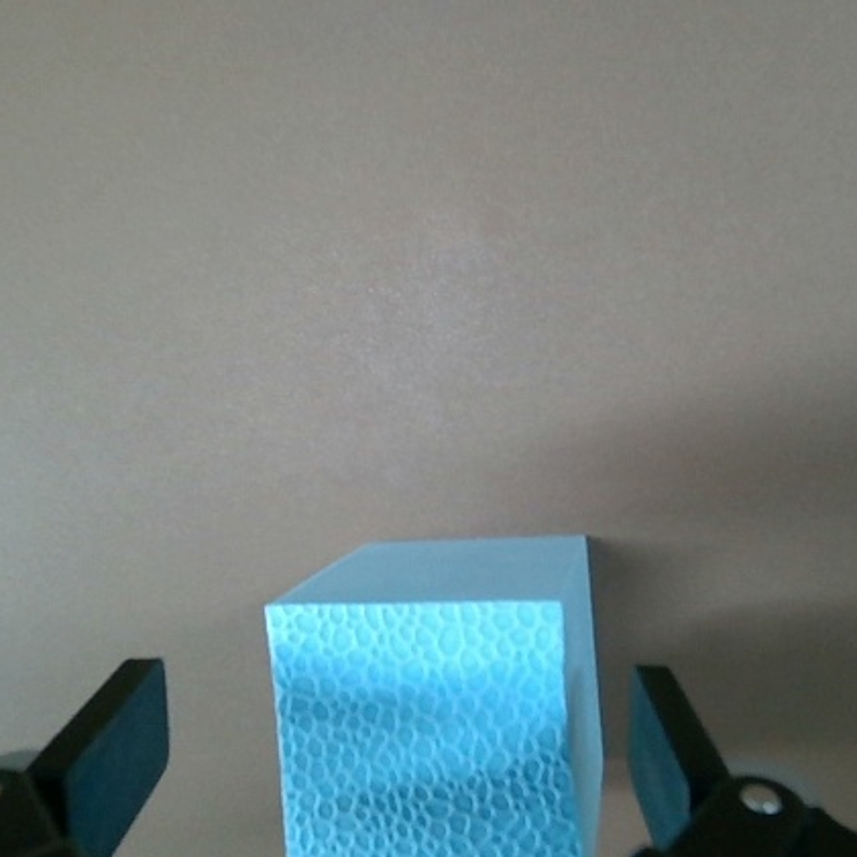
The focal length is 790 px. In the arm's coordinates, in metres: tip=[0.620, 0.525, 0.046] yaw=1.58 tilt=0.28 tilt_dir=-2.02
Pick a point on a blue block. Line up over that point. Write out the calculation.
Blue block: pixel (430, 715)
Going straight down, the gripper lands at: (405, 680)
Offset right in the image: about 0.009 m
Offset up in the image: about -0.002 m
Image right, in the arm's axes = (cos(yaw), sin(yaw)) = (cos(1.58), sin(1.58)) = (-0.009, 1.000)
Image up, in the arm's axes = (-sin(yaw), cos(yaw)) = (-1.000, -0.009)
Move = offset right * image right + offset up * image up = 0.009 * (-0.009, 1.000) + (-0.002) * (-1.000, -0.009) = (0.002, 0.009) m
Target = tip + move = (0.620, 0.525) + (0.002, 0.009) = (0.622, 0.534) m
Distance to move = sqrt(0.002^2 + 0.009^2) = 0.009 m
Already lined up (within 0.02 m)? 0.009 < 0.02, so yes
